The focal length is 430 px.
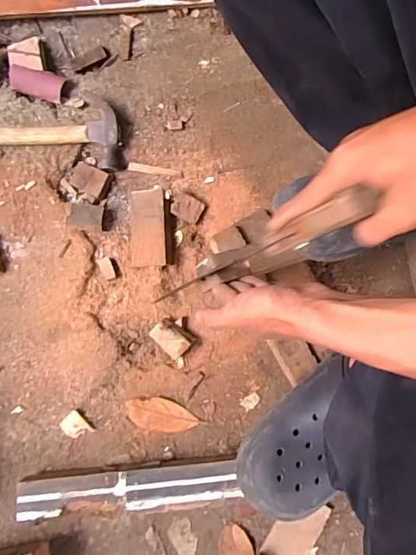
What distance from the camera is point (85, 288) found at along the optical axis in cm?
69.5

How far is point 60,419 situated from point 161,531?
0.677 feet

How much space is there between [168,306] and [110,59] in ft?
1.42

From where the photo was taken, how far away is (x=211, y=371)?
670mm

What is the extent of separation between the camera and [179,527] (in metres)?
0.65

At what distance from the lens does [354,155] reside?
26.1cm

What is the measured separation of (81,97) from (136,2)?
0.19m

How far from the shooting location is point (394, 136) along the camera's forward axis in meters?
0.24

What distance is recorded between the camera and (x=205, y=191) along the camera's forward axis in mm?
697

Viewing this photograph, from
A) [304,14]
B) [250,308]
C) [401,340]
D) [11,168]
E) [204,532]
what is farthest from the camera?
[11,168]

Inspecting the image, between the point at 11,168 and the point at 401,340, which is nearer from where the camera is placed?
the point at 401,340

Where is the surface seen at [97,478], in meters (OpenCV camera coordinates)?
(-0.141, 0.259, 0.629)

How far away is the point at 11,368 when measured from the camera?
0.69 m

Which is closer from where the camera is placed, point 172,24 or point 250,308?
point 250,308

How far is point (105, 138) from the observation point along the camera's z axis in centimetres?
67.9

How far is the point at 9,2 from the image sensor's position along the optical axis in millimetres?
711

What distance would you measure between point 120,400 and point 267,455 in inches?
10.37

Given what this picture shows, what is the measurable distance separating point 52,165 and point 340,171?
56.4 centimetres

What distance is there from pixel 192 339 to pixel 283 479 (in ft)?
0.79

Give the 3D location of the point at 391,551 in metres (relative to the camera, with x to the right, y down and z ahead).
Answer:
(0.119, 0.173, 0.290)

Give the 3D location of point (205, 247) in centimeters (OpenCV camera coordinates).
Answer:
(-0.2, -5.1, 69.8)

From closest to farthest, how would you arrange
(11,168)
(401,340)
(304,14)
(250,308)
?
1. (304,14)
2. (401,340)
3. (250,308)
4. (11,168)

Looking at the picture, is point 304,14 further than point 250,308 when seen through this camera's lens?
No
